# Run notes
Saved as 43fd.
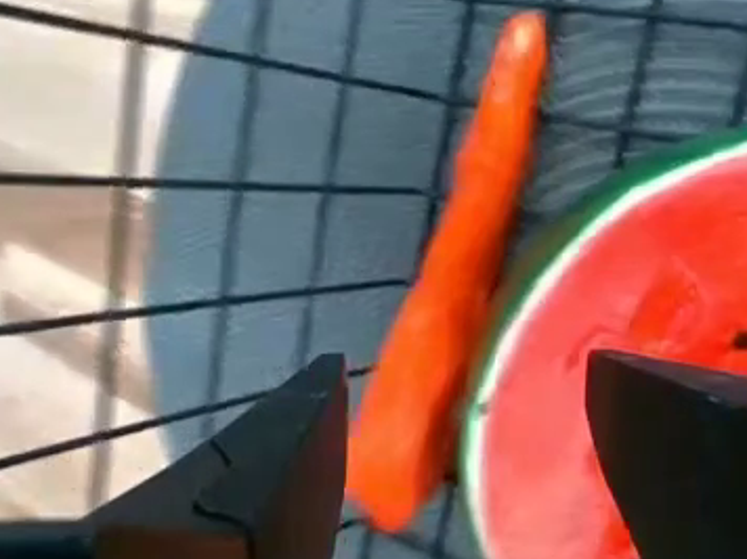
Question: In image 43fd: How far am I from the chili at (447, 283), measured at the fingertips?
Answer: 0.070 m

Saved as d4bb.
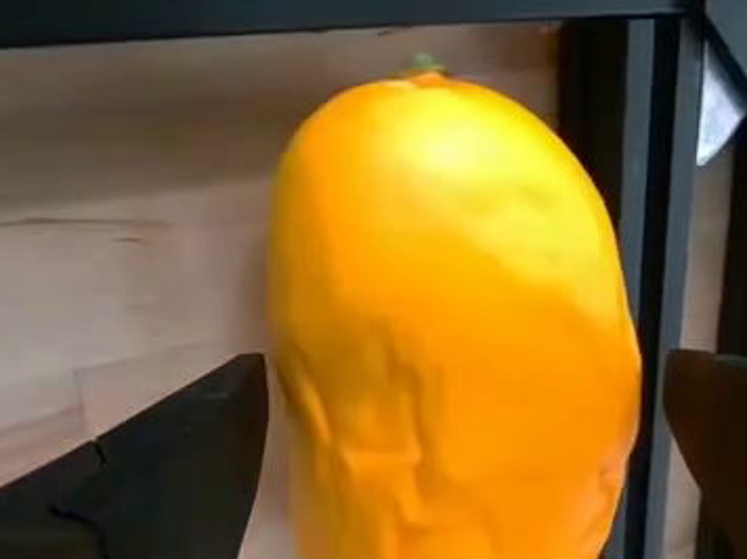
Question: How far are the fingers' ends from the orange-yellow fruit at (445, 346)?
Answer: 0.018 m

